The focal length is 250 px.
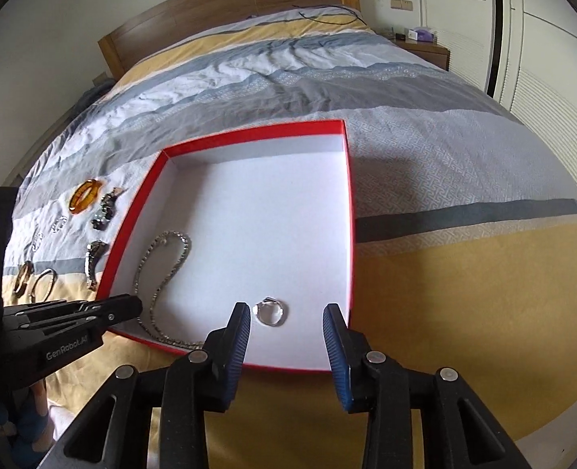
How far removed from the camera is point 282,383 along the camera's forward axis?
0.13 meters

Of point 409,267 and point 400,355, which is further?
point 409,267

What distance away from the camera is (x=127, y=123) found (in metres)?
0.49

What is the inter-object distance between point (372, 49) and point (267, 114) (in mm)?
545

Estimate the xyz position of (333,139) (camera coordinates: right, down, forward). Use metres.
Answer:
(0.043, -0.091, 0.223)

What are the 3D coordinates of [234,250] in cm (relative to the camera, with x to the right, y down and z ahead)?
(-4.5, 1.3, 20.2)

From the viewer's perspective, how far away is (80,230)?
0.27 meters

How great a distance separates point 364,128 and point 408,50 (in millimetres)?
1384

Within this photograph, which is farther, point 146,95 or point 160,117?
point 146,95

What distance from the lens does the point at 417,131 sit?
24.4cm

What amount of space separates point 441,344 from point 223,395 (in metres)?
0.13

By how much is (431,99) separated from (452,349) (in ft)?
1.17

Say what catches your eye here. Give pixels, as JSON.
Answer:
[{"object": "silver chain necklace", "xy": [176, 262]}, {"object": "red-rimmed box", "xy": [348, 215]}, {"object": "wooden headboard", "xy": [220, 16]}, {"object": "clear-stone ring", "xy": [269, 313]}]

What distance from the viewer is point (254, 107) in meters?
0.35

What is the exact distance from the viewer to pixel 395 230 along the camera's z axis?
0.18 m

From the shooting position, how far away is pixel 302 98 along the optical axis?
0.34 metres

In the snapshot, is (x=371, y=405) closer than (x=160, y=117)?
Yes

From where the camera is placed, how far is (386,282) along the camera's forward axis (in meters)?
0.16
